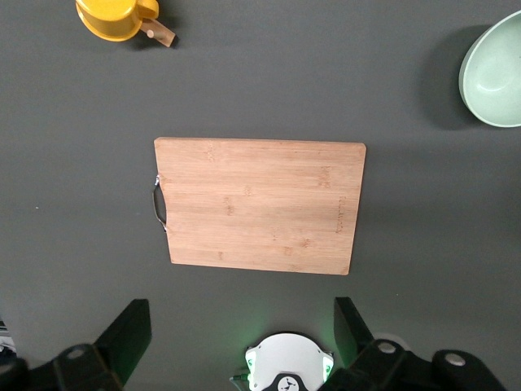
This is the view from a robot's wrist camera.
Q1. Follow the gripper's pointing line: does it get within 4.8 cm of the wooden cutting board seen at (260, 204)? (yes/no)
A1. Yes.

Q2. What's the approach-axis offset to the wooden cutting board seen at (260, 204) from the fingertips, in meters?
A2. About 0.367 m.

